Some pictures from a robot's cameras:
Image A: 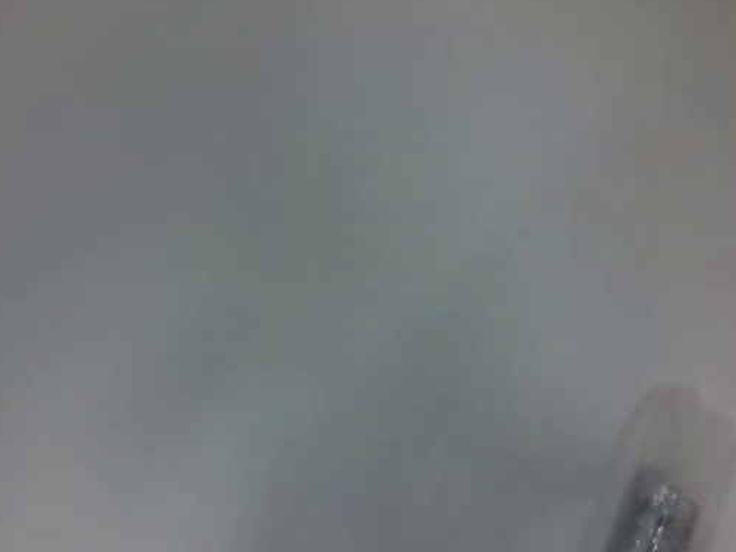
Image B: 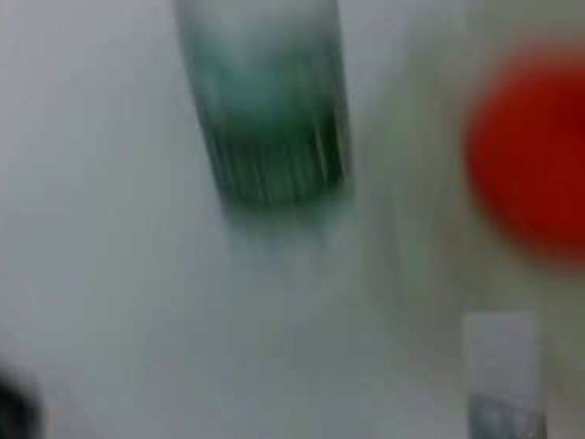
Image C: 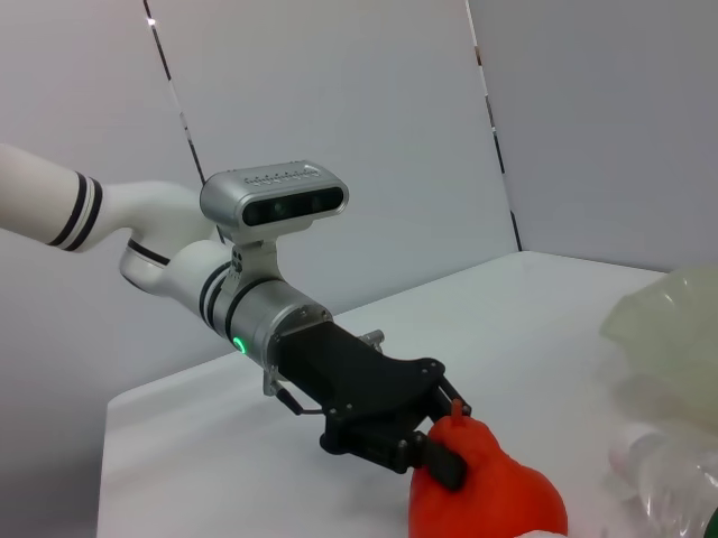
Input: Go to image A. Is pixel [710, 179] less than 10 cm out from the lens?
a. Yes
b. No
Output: b
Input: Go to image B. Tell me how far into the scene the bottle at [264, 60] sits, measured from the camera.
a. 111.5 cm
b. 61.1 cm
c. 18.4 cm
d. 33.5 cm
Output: d
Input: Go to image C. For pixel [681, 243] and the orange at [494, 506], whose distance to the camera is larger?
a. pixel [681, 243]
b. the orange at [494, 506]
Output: a
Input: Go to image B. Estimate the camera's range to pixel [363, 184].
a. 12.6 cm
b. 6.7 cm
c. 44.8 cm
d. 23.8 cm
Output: c
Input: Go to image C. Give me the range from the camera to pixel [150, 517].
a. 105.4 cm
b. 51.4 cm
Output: b
